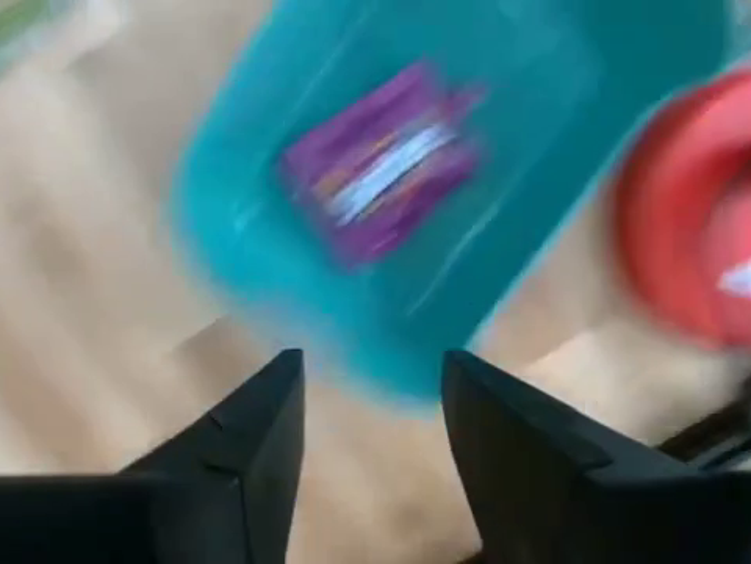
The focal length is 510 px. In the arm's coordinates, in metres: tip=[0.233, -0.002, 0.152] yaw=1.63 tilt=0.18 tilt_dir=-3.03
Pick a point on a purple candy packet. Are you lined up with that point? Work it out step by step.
Purple candy packet: at (377, 157)
Where the gripper would land: (355, 263)
Offset right in the image ~ 0.010 m
Offset up in the image ~ 0.053 m
Image right, in the arm's axes = (cos(yaw), sin(yaw)) = (cos(1.63), sin(1.63)) = (-0.059, 0.998)
Image up, in the arm's axes = (-sin(yaw), cos(yaw)) = (-0.998, -0.059)
Move = offset right * image right + offset up * image up = 0.010 * (-0.059, 0.998) + 0.053 * (-0.998, -0.059) = (-0.053, 0.007) m
Goal = tip + move = (0.233, -0.002) + (-0.053, 0.007) = (0.180, 0.005) m
Distance to move = sqrt((-0.053)**2 + 0.007**2) = 0.053 m
Lined up (within 0.02 m)? 0.053 >= 0.02, so no
